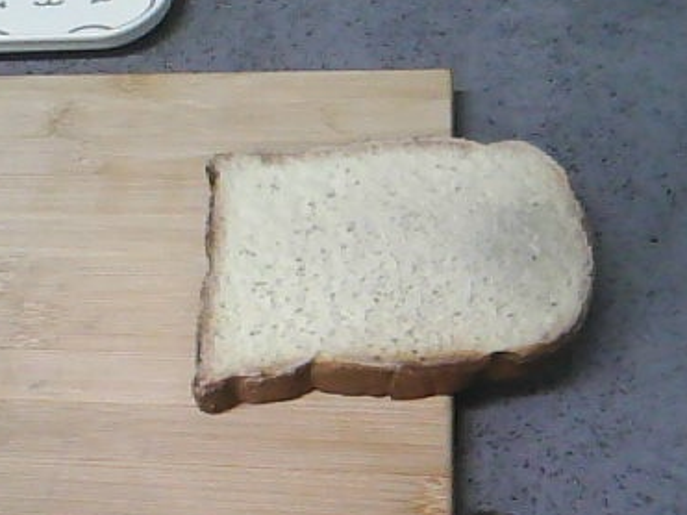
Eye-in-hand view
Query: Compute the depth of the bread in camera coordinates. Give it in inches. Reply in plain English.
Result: Depth: 12.6 inches.
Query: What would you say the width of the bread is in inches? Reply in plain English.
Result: I'd estimate 5.3 inches.
